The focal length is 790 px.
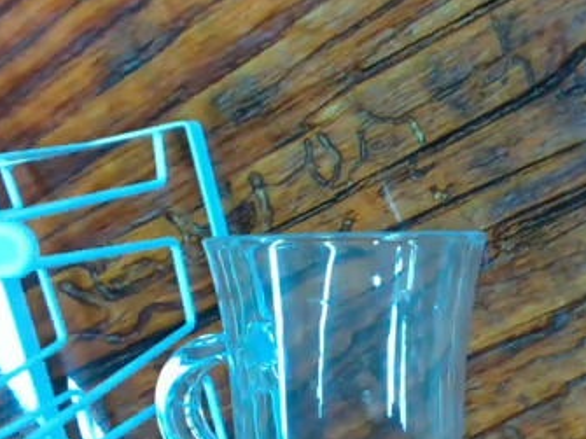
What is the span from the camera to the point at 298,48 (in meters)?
0.391

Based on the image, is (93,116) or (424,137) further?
(93,116)

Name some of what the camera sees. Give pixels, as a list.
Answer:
- cup (345, 354)

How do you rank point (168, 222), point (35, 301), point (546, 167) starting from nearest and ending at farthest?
point (546, 167), point (168, 222), point (35, 301)

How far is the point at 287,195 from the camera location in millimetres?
404

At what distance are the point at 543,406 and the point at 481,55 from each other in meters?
0.173

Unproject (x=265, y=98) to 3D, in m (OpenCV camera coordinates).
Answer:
(-0.014, -0.060, 0.400)

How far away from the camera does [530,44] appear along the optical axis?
35.8 centimetres

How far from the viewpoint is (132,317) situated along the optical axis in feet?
1.449

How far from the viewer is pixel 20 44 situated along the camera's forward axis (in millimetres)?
436

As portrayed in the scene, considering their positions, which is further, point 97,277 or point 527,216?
point 97,277

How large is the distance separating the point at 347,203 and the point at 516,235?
85mm

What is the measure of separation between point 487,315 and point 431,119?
0.327 ft

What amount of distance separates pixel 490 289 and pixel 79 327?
0.754ft

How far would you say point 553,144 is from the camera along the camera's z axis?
36.1 centimetres

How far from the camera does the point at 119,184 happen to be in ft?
1.415

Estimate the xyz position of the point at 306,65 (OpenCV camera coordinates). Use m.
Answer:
(0.007, -0.075, 0.391)

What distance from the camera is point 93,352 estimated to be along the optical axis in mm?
452
